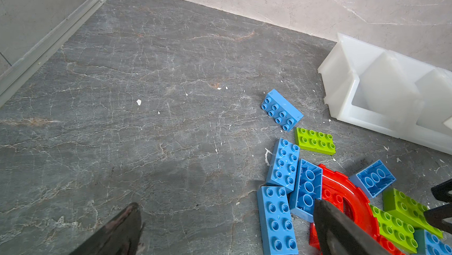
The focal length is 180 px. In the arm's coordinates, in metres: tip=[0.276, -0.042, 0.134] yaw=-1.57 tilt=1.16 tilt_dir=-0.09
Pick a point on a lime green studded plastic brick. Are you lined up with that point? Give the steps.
Lime green studded plastic brick: at (400, 204)
Going straight down, the gripper lands at: (204, 244)
Gap right in the image ≈ 0.269 m
Gap up in the image ≈ 0.043 m
Image right, in the arm's axes = (cos(yaw), sin(yaw)) = (cos(-1.57), sin(-1.57)) = (0.001, -1.000)
Image up, in the arm's axes = (-sin(yaw), cos(yaw)) = (1.000, 0.001)
Move = gap right · image right + gap up · image up = 0.269 · (0.001, -1.000) + 0.043 · (1.000, 0.001) = (0.043, -0.269) m
New position = tip + move = (0.276, -0.042) + (0.043, -0.269) = (0.319, -0.311) m
Length of the move = √(0.043² + (-0.269)²) = 0.272 m
Lined up (within 0.02 m)? 0.272 ≥ 0.02, so no
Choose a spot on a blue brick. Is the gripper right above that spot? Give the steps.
Blue brick: at (276, 225)
Going straight down, the gripper lands at: (204, 244)
Gap right in the image ≈ 0.076 m
Gap up in the image ≈ 0.015 m
Image right, in the arm's axes = (cos(yaw), sin(yaw)) = (cos(-1.57), sin(-1.57)) = (0.001, -1.000)
Image up, in the arm's axes = (-sin(yaw), cos(yaw)) = (1.000, 0.001)
Move = gap right · image right + gap up · image up = 0.076 · (0.001, -1.000) + 0.015 · (1.000, 0.001) = (0.015, -0.076) m
New position = tip + move = (0.276, -0.042) + (0.015, -0.076) = (0.291, -0.118) m
Length of the move = √(0.015² + (-0.076)²) = 0.077 m
Lined up (within 0.02 m)? 0.077 ≥ 0.02, so no
